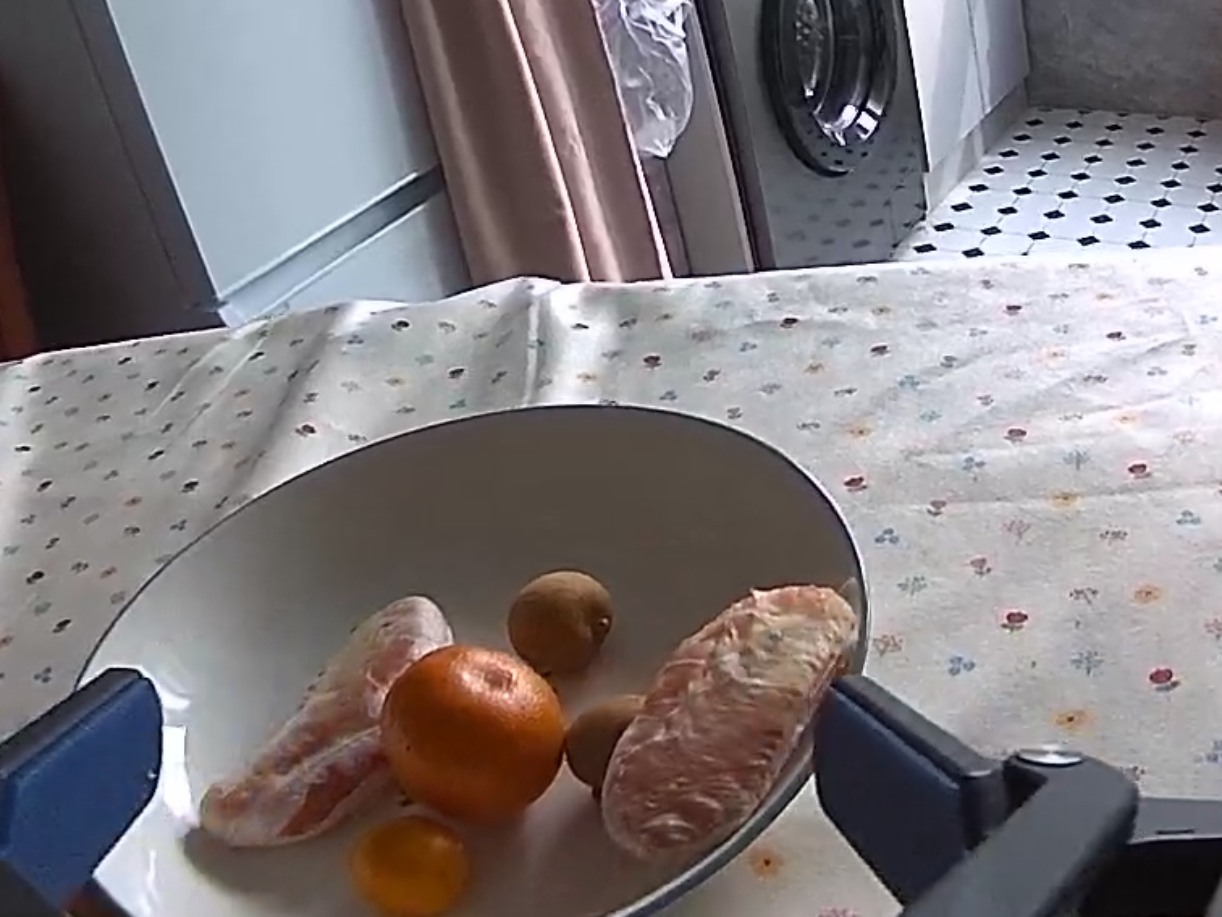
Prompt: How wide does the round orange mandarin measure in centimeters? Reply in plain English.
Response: The real-world width of the round orange mandarin is close to 4.4 cm.

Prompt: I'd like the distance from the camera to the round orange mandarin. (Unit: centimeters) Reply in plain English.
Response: From where the picture was taken, the round orange mandarin is about 26.4 cm away.

